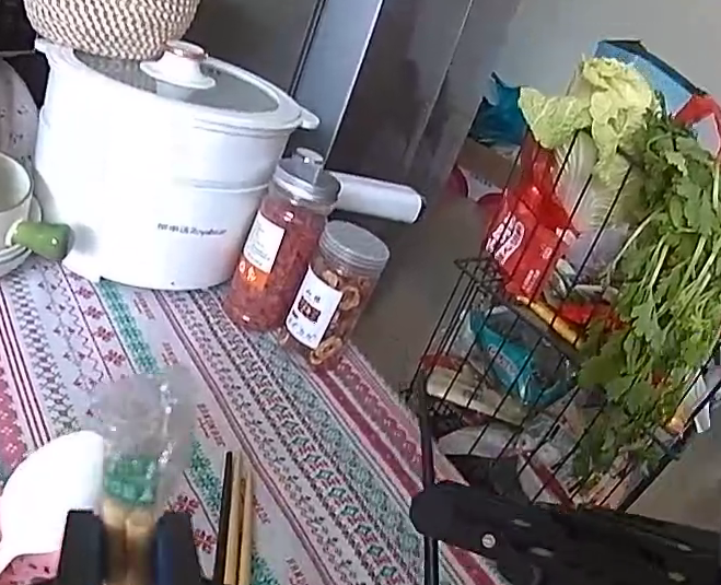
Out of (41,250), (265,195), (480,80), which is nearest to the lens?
(41,250)

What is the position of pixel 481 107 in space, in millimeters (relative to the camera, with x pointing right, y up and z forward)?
(550, 767, 2764)

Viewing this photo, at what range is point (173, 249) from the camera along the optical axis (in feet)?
1.783

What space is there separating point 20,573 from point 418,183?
1.176 meters

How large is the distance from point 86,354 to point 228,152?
0.191 metres

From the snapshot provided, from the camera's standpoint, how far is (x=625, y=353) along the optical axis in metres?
0.494

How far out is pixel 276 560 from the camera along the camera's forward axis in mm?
385

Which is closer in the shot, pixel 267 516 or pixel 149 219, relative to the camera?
pixel 267 516

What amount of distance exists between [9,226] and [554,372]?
1.691ft

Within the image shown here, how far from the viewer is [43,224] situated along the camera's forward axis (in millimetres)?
466

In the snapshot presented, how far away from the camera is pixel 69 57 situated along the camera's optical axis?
0.496 m

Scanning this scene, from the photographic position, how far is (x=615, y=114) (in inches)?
21.12

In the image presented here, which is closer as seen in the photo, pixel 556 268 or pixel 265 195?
pixel 265 195

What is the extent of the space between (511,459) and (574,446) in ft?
0.262

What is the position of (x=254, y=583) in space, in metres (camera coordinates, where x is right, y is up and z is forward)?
(-0.055, -0.168, 0.363)

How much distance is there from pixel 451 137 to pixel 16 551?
4.306 feet

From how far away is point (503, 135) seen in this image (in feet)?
9.056

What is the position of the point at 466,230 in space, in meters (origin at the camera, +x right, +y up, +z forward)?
(0.390, 0.223, 2.410)

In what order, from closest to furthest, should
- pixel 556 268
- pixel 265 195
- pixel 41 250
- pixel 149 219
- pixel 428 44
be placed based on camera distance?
pixel 41 250 → pixel 149 219 → pixel 265 195 → pixel 556 268 → pixel 428 44

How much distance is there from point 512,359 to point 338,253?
242 mm

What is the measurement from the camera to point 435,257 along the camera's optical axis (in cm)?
199.0

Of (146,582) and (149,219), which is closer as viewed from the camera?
(146,582)

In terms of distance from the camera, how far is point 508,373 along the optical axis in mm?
677
